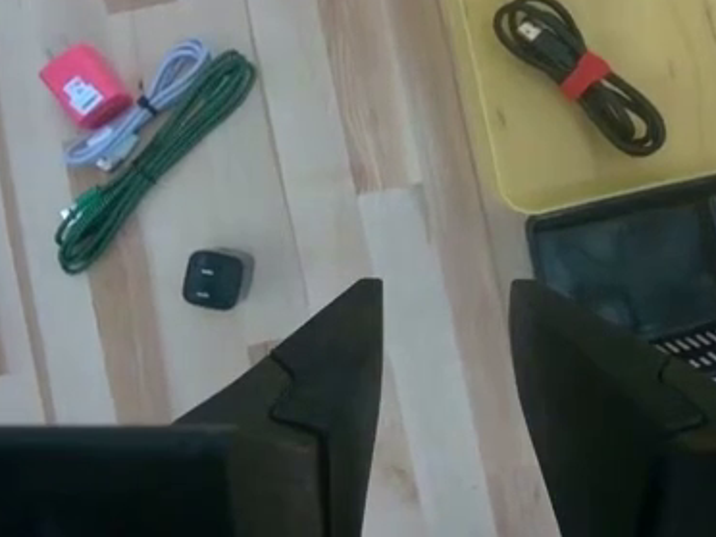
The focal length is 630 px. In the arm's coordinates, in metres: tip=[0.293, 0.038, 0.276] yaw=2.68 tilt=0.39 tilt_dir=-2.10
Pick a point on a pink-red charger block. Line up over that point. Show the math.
Pink-red charger block: pixel (76, 87)
Going straight down, the gripper lands at: (393, 239)
Error right in the image ≈ -0.188 m
Error up in the image ≈ 0.090 m
Image right, in the arm's axes = (cos(yaw), sin(yaw)) = (cos(2.68), sin(2.68)) = (-0.895, 0.445)
Image up, in the arm's axes = (-sin(yaw), cos(yaw)) = (-0.445, -0.895)
Move = error right × image right + error up × image up = -0.188 × (-0.895, 0.445) + 0.090 × (-0.445, -0.895) = (0.128, -0.164) m
Goal = tip + move = (0.293, 0.038) + (0.128, -0.164) = (0.421, -0.126) m
Length of the move = √(0.128² + (-0.164)²) = 0.208 m
Lined up before moving (within 0.02 m)? 0.208 ≥ 0.02, so no
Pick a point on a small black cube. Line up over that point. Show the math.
Small black cube: pixel (214, 278)
Going straight down, the gripper lands at: (393, 239)
Error right in the image ≈ -0.104 m
Error up in the image ≈ -0.020 m
Image right, in the arm's axes = (cos(yaw), sin(yaw)) = (cos(2.68), sin(2.68)) = (-0.895, 0.445)
Image up, in the arm's axes = (-sin(yaw), cos(yaw)) = (-0.445, -0.895)
Move = error right × image right + error up × image up = -0.104 × (-0.895, 0.445) + (-0.020) × (-0.445, -0.895) = (0.102, -0.028) m
Goal = tip + move = (0.293, 0.038) + (0.102, -0.028) = (0.395, 0.010) m
Length of the move = √(0.102² + (-0.028)²) = 0.106 m
Lined up before moving (within 0.02 m)? 0.106 ≥ 0.02, so no
